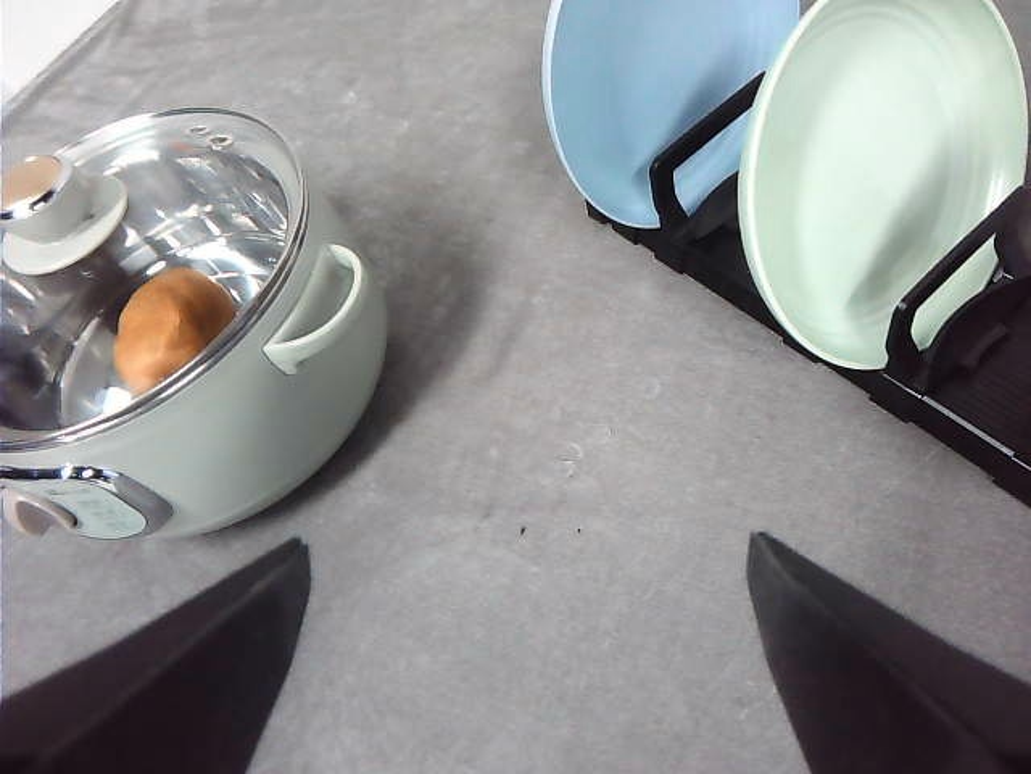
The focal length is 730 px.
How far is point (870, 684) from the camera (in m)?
0.088
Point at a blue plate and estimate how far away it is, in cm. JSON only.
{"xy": [635, 68], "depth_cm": 45.5}
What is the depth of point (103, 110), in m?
0.767
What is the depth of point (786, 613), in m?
0.109
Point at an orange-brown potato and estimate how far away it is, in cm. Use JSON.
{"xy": [181, 310], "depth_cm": 43.1}
